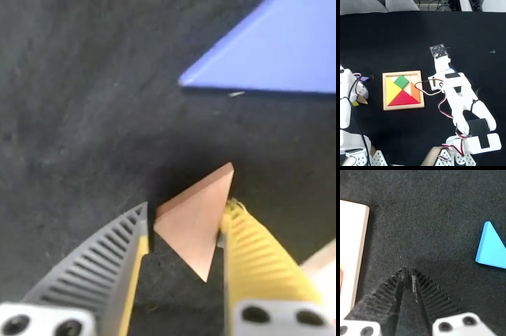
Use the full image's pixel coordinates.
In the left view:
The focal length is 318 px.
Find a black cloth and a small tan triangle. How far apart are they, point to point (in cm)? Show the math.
Black cloth: at (40, 106), depth ≈ 10.6 cm
Small tan triangle: at (197, 231), depth ≈ 11.5 cm
Gap in the image plane ≈ 6.9 cm
Depth gap = 11.5 − 10.6 = 0.9 cm
Total distance = √(gap in the image plane² + depth gap²) = √(6.9² + 0.9²) = 7.0 cm
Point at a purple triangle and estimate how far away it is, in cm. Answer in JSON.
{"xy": [299, 50], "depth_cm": 9.2}
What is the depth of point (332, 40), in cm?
9.0
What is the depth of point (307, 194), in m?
0.123
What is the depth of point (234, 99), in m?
0.105
